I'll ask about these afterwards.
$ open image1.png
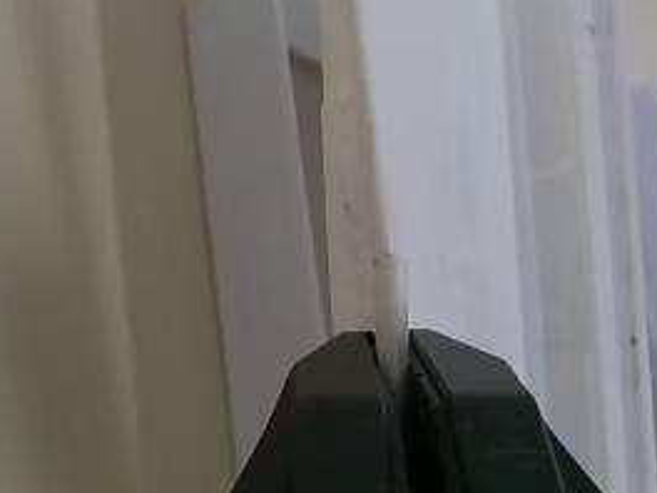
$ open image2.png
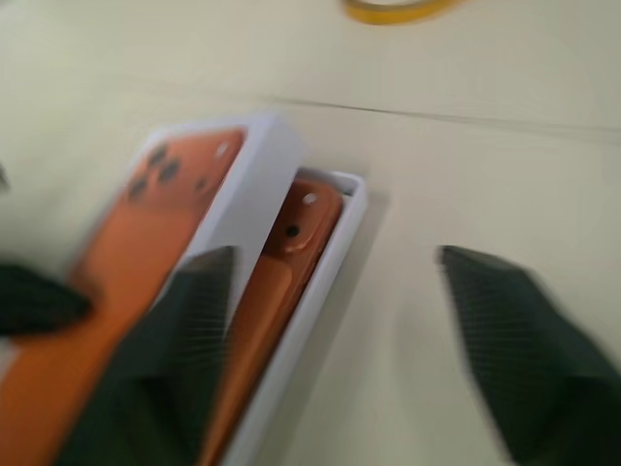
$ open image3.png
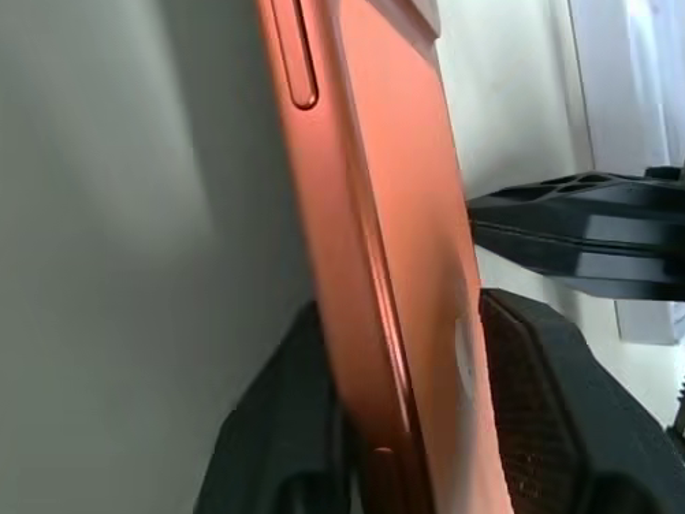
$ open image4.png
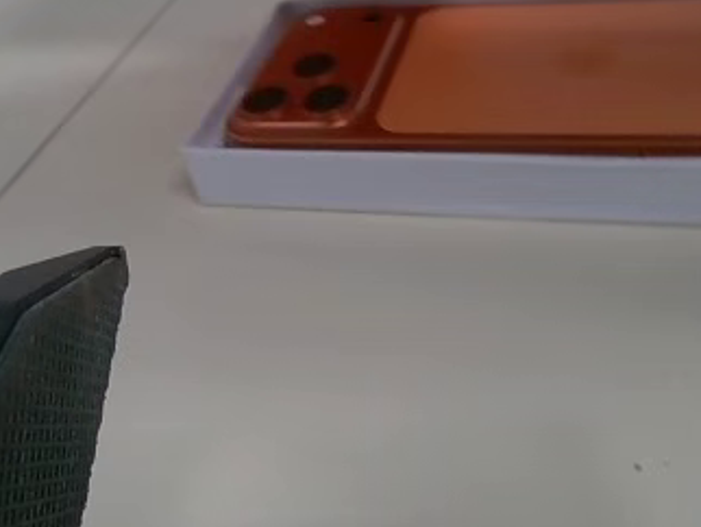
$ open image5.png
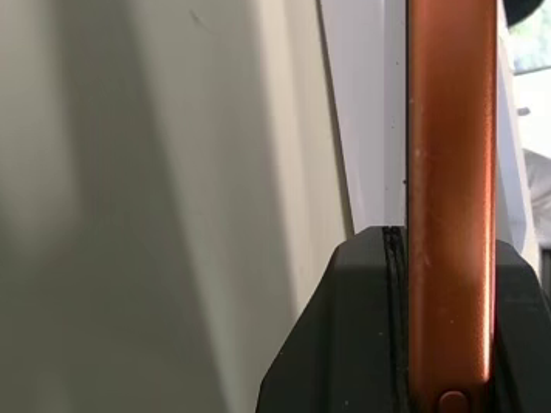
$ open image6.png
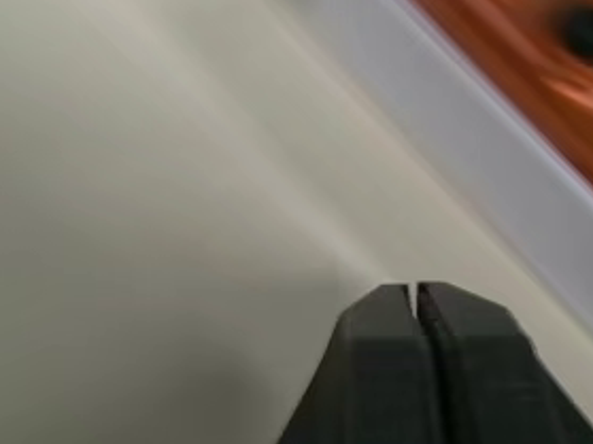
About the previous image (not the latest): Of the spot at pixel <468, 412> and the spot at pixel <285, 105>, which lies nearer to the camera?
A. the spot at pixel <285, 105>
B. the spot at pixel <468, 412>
B.
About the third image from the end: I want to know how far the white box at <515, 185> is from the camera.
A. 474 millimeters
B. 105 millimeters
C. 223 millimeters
C.
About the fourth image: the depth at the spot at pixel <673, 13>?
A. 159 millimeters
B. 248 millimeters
B.
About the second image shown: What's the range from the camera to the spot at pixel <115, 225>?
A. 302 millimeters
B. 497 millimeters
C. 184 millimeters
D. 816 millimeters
C.
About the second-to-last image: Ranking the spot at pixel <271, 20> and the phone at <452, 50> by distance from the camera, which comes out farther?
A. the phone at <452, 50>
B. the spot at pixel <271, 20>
B.
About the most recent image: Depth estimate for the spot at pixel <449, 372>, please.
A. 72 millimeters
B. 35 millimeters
A.
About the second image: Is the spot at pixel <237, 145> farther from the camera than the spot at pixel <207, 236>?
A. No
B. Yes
B.
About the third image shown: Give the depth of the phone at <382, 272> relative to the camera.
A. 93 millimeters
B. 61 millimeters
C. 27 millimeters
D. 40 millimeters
B.
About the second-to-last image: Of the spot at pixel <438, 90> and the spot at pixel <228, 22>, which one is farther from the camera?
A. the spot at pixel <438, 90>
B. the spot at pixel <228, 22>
B.
